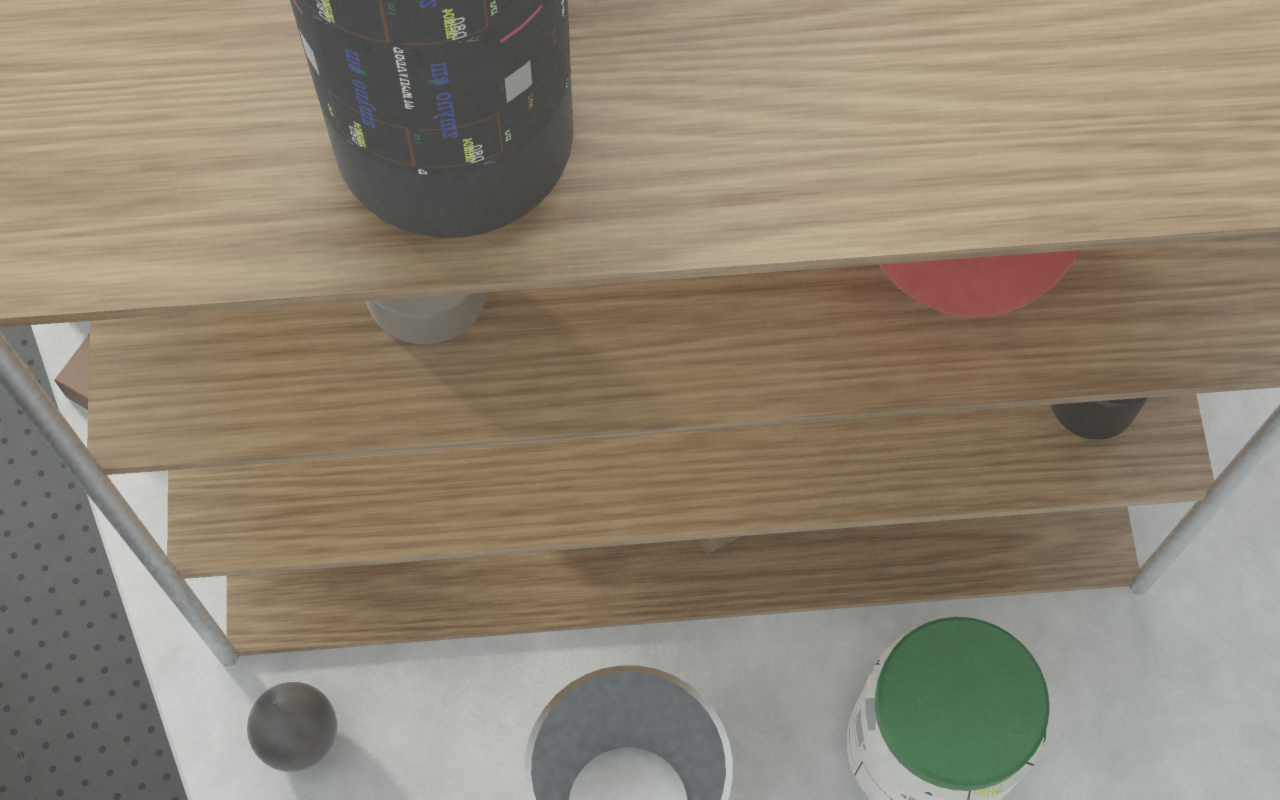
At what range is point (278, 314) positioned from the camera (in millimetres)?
725

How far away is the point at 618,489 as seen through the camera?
0.841m

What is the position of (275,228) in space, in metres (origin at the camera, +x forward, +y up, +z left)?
(0.590, 0.053, 0.112)

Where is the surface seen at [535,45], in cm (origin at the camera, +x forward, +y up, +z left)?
(51.6, 9.6, 2.8)

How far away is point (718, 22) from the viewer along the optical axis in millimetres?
619

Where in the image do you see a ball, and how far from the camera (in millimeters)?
(292, 726), 898 millimeters

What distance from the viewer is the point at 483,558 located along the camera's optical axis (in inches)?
38.07

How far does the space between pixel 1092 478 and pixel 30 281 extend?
471 millimetres

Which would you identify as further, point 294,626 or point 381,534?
point 294,626

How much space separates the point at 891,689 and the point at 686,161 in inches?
13.03

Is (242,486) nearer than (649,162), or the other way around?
(649,162)

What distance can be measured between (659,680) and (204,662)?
9.73 inches

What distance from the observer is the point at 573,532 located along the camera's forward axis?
83.3 centimetres

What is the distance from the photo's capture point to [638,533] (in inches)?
32.79

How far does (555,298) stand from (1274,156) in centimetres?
26.7

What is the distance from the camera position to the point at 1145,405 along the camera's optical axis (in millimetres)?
857

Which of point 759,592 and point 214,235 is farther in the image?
point 759,592

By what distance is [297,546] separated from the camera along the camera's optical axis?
2.722 feet
